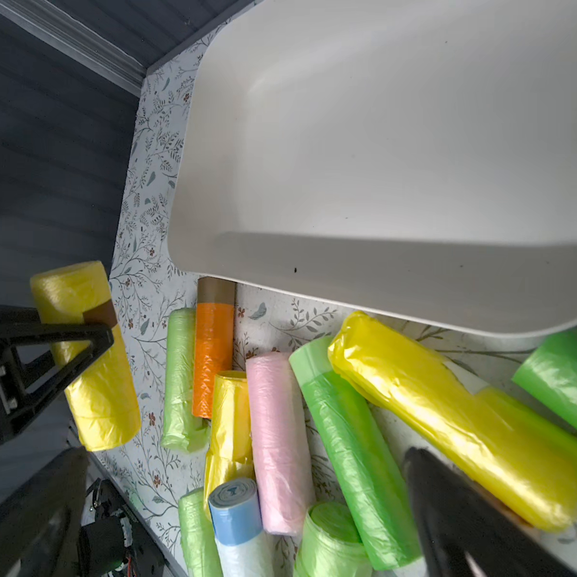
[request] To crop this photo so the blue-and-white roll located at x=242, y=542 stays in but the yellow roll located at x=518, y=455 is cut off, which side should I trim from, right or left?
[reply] right
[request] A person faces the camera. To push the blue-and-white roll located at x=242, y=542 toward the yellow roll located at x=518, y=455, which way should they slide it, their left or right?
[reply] left
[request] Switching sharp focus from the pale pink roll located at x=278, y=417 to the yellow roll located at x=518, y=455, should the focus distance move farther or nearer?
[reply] nearer
